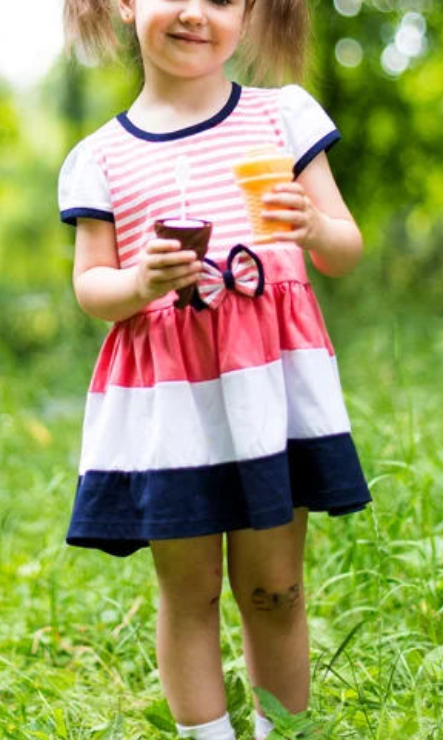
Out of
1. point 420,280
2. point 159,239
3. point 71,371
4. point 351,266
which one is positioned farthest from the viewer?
point 420,280

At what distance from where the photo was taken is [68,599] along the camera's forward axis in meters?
2.72

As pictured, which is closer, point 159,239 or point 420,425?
point 159,239

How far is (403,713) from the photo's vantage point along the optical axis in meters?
1.90

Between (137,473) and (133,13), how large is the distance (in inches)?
33.5

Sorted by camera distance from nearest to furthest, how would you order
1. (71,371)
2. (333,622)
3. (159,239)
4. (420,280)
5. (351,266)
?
(159,239) < (351,266) < (333,622) < (71,371) < (420,280)

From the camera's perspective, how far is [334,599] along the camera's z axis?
254 cm

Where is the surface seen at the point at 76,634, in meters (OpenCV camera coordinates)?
(-0.37, 0.67, 2.58)

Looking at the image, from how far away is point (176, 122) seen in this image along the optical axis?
5.98ft

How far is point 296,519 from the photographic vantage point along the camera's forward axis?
185 centimetres

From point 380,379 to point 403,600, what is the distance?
2.61 meters

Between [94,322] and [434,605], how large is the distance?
15.3 ft

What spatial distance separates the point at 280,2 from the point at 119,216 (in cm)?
57

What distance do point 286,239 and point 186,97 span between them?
42cm

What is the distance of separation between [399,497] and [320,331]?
3.57 feet

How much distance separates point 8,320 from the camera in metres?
8.01

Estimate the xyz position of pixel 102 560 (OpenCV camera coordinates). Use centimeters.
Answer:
(-35, 56, 302)

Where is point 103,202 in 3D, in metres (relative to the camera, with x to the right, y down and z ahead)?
(-0.21, -0.30, 1.79)

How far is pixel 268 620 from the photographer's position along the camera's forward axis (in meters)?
1.90

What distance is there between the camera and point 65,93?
13.0m

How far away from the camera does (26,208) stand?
25001 mm

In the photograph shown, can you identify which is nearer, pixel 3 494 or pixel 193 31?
pixel 193 31

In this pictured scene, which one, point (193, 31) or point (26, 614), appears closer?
point (193, 31)
